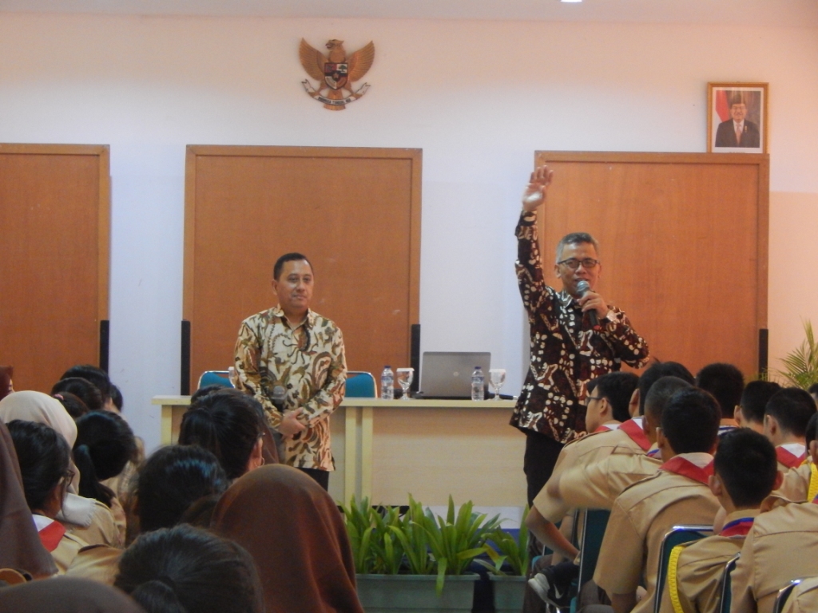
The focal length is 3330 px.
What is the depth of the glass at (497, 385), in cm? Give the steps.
Endpoints: (497, 368), (497, 399)
Real size ≈ 15.6 cm
Apparent size = 399 - 368 = 31 px
Depth = focal length × real size / apparent size = 3330 × 15.6 / 31 = 1675.7 cm
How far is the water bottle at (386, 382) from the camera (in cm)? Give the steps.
Endpoints: (387, 365), (387, 399)
Real size ≈ 17.0 cm
Apparent size = 399 - 365 = 34 px
Depth = focal length × real size / apparent size = 3330 × 17.0 / 34 = 1665.0 cm
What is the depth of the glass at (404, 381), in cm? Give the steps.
Endpoints: (405, 367), (405, 399)
Real size ≈ 15.7 cm
Apparent size = 399 - 367 = 32 px
Depth = focal length × real size / apparent size = 3330 × 15.7 / 32 = 1633.8 cm
